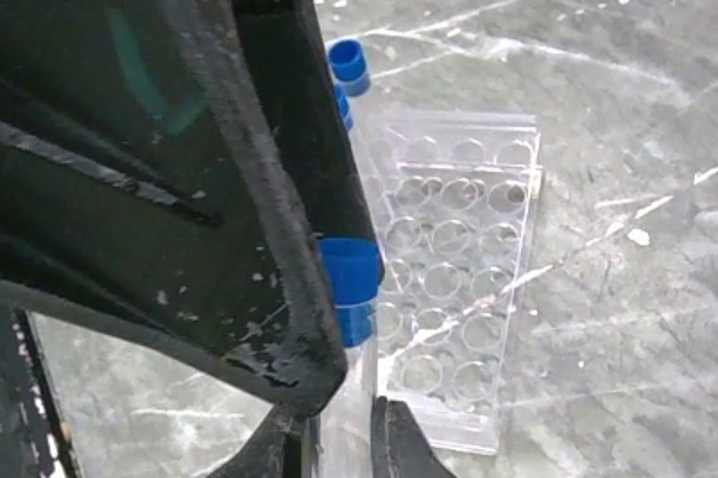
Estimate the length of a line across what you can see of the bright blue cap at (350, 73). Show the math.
Actual size ≈ 2.0 cm
Endpoints: (342, 39), (356, 95)
Size in pixels = √((356 - 342)² + (95 - 39)²) = 58 px
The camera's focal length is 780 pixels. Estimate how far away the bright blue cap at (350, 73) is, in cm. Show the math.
Depth = focal length × actual size / size in pixels = 780 × 2.0 / 58 = 26.9 cm
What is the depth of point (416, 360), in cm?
31.9
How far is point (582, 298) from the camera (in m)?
0.31
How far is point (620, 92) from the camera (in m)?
0.35
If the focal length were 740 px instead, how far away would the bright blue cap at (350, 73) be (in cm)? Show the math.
Depth = focal length × actual size / size in pixels = 740 × 2.0 / 58 = 25.5 cm
